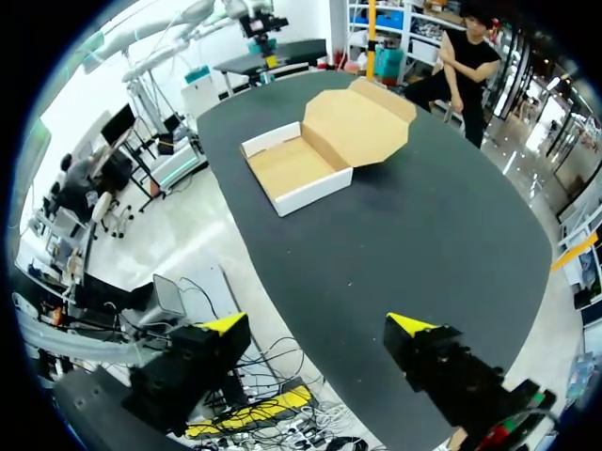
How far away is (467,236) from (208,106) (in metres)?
3.22

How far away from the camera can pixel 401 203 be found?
1.068ft

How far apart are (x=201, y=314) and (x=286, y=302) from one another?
0.90m

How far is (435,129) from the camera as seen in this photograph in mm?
443

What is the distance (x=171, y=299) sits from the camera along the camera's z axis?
2.715ft

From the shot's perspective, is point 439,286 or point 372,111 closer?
point 439,286

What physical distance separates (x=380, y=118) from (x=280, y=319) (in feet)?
3.10

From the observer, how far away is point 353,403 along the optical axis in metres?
0.20

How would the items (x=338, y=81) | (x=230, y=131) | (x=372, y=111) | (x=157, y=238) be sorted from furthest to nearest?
1. (x=157, y=238)
2. (x=338, y=81)
3. (x=230, y=131)
4. (x=372, y=111)

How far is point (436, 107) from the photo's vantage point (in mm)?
1952

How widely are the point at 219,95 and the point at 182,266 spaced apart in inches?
112.08

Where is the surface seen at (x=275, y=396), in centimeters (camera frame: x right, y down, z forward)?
(-19.0, 74.5, 71.8)

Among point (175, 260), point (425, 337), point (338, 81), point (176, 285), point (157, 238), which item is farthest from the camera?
point (157, 238)

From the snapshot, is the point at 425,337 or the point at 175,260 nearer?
the point at 425,337

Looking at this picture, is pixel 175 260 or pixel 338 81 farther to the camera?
pixel 175 260

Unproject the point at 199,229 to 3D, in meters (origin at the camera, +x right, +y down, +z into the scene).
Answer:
(-0.827, -0.082, 1.248)

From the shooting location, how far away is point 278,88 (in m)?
0.60

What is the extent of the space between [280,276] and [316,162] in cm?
23.9

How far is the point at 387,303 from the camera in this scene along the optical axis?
25.6cm

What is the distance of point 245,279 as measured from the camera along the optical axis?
1.06 m

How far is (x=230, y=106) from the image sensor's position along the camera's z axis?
0.57 metres

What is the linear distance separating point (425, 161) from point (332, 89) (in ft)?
1.52

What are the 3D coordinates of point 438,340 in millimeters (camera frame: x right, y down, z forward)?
(55, 44, 67)
